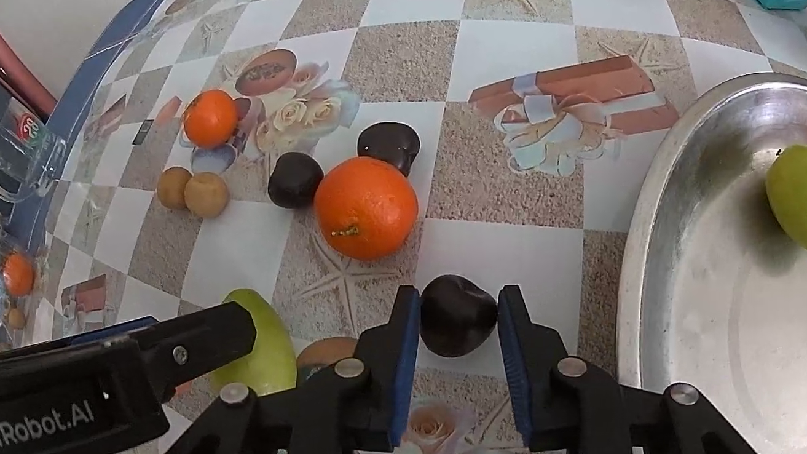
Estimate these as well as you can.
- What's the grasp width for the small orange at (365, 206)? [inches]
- 1.5 inches
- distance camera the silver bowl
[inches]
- 4.4 inches
